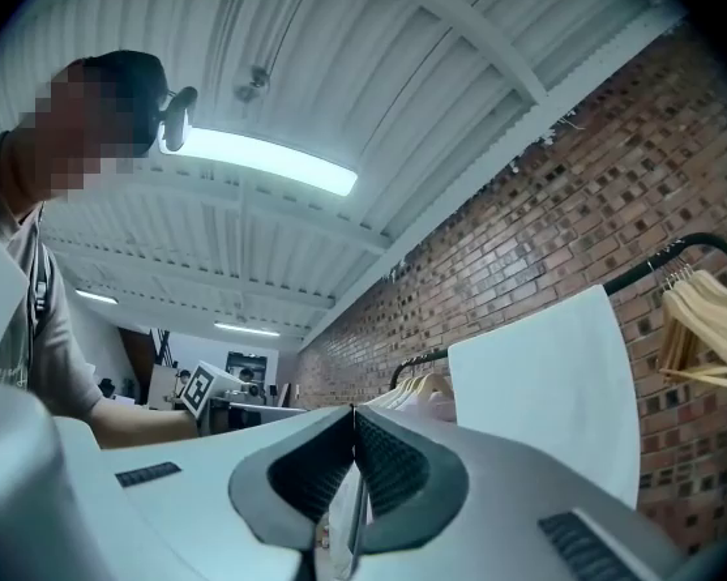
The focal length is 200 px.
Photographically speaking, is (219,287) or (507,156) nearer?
(507,156)

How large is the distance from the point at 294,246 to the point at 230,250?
2.671ft

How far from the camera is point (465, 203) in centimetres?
113.4

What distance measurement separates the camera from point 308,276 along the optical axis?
2.582 metres

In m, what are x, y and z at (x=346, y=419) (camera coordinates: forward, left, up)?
(0.092, 0.009, -0.069)

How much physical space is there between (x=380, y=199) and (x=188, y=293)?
350.2cm

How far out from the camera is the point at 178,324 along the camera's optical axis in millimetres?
3102

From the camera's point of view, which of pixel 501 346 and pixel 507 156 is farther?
pixel 507 156

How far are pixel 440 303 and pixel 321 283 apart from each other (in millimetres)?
1940

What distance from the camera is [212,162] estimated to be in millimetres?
1158

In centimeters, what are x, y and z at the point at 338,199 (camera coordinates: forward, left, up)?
(162.1, 20.7, 79.3)

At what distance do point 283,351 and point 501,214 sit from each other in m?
4.242

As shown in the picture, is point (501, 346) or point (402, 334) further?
point (402, 334)

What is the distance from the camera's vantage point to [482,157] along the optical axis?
1.056m

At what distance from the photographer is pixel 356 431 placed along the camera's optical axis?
0.093m

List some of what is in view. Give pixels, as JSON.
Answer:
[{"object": "cloth", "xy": [544, 391]}]

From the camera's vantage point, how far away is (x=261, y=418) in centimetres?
18.2

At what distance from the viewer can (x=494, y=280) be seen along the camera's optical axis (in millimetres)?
872
